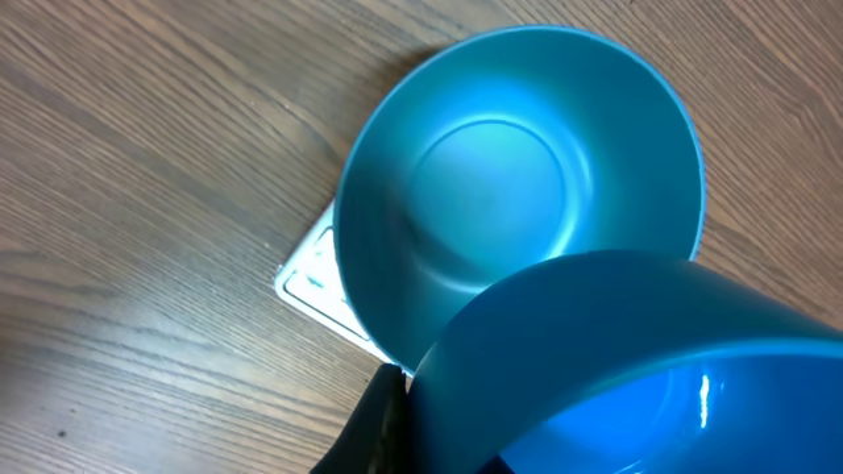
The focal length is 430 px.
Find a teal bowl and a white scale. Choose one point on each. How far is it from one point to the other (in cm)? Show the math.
Teal bowl: at (524, 163), depth ≈ 24.1 cm
White scale: at (308, 285), depth ≈ 26.8 cm
Offset in the image plane ≈ 14.7 cm
Depth offset = 26.8 − 24.1 = 2.7 cm
Distance = √(offset in the image plane² + depth offset²) = √(14.7² + 2.7²) = 14.9 cm
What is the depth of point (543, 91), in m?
0.211
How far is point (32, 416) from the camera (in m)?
0.285
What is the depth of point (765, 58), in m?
0.285
